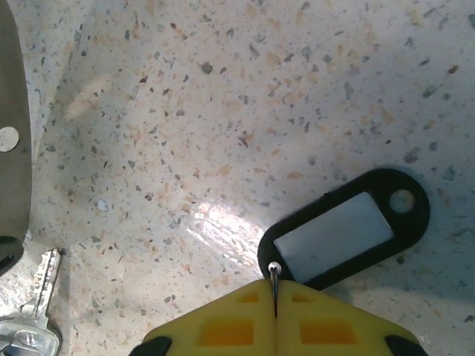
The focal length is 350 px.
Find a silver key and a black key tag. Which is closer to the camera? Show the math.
Silver key: pixel (28, 326), depth ~ 14.1 cm
Black key tag: pixel (341, 233), depth ~ 9.5 cm
Depths: 9.5 < 14.1
Closer: black key tag
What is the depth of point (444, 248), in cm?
8.7
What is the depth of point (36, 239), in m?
0.135
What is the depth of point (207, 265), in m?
0.111
